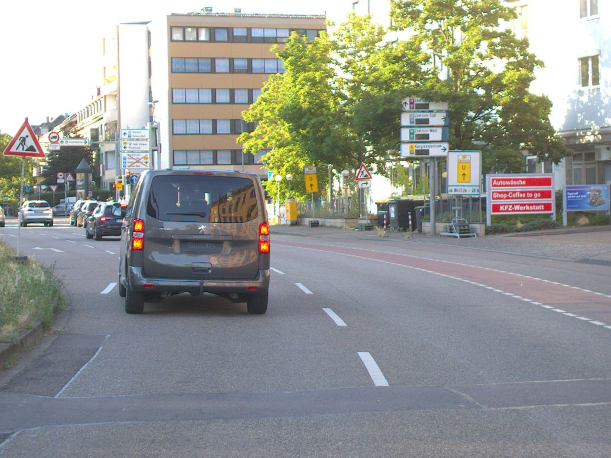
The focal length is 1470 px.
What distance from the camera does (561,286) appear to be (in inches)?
945

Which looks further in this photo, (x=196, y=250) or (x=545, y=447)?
(x=196, y=250)

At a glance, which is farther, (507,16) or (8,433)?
(507,16)

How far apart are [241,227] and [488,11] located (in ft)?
131

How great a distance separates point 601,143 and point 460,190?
5990 millimetres

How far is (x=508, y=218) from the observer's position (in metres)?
52.2

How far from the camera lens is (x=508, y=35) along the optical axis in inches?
2191

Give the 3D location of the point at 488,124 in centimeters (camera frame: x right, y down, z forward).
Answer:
(704, -399, 5642)

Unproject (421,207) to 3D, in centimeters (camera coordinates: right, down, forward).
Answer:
(418, -77, 5321)

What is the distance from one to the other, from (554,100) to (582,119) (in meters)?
6.38

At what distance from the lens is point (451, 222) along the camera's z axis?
5599 centimetres

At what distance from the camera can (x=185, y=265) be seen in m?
18.2

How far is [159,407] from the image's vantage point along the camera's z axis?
1049 cm

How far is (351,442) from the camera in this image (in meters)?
9.11

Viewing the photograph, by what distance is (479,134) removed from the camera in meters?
56.5

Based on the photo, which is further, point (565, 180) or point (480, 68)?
point (480, 68)

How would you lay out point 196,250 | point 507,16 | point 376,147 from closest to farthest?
1. point 196,250
2. point 507,16
3. point 376,147

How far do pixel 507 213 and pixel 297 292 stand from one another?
111 ft

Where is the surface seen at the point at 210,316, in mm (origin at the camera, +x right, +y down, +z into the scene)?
(-1174, 1066, 18136)

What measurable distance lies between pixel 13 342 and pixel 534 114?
4415 cm

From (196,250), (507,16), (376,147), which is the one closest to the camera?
(196,250)

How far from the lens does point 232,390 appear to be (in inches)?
451

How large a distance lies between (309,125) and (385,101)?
14829mm
